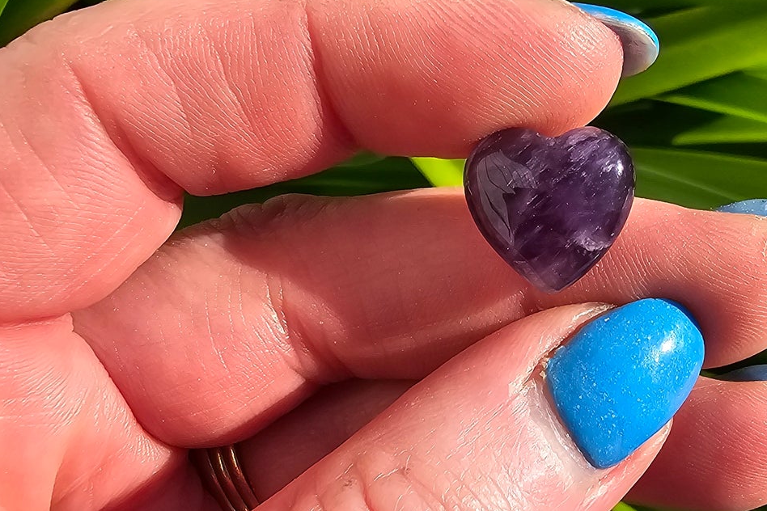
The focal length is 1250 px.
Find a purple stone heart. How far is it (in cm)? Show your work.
Pixel: (550, 200)
Edges: (464, 195), (631, 201)
Size in the image = √((631 − 464)² + (201 − 195)²) = 167 px
Physical size ≈ 1.6 cm
Depth = focal length × physical size / size in the image = 1250 × 1.6 / 167 = 12.0 cm
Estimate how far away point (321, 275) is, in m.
0.15
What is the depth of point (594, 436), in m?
0.12
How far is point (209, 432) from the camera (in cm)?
15.4
